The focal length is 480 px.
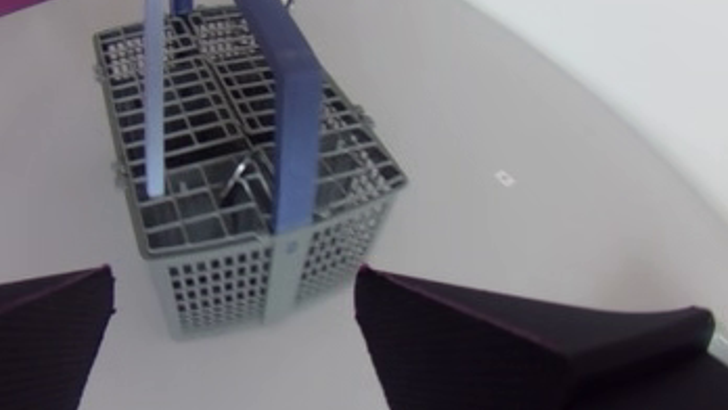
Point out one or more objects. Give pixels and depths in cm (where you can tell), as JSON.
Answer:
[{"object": "metal utensil", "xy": [249, 180], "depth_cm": 24.4}, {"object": "blue arched handle", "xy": [264, 42], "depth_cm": 17.2}, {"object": "grey wire basket", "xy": [216, 137]}]

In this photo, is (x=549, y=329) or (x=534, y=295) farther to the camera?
(x=534, y=295)

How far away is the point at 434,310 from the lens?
8.0cm

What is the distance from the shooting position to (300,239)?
238 millimetres

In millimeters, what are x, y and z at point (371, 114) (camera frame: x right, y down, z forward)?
(9, -92, 484)

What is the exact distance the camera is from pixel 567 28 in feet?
2.003

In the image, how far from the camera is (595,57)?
598mm

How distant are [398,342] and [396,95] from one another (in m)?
0.447

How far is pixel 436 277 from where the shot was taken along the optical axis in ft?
1.233

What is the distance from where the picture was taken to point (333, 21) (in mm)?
589

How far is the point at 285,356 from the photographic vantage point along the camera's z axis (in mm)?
310

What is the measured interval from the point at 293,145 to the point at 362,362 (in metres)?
0.190

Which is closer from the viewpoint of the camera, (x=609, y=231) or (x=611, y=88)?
(x=609, y=231)

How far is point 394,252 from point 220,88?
0.187 metres

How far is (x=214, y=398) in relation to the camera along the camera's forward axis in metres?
0.280

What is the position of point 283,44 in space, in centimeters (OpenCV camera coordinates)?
(-2.9, -6.0, 17.0)

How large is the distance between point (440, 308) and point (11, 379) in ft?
0.228

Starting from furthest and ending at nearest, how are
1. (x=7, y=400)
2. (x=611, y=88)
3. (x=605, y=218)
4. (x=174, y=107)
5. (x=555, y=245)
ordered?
(x=611, y=88), (x=605, y=218), (x=555, y=245), (x=174, y=107), (x=7, y=400)
